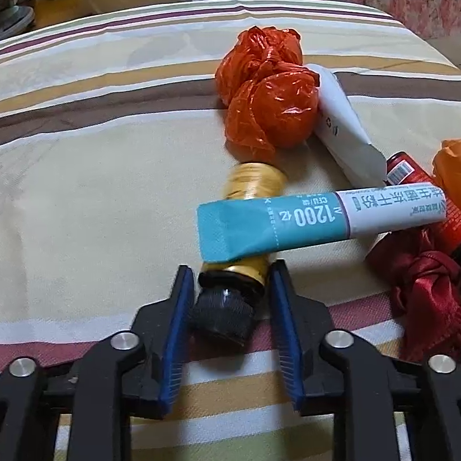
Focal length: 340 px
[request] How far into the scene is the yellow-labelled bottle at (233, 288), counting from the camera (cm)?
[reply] The camera is 11 cm from the yellow-labelled bottle at (233, 288).
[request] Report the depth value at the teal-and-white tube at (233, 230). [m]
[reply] Looks like 0.11 m.
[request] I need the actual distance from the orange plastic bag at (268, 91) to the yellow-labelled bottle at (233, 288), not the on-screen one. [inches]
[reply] approx 3 in
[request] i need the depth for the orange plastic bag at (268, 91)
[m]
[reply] The orange plastic bag at (268, 91) sits about 0.15 m away.
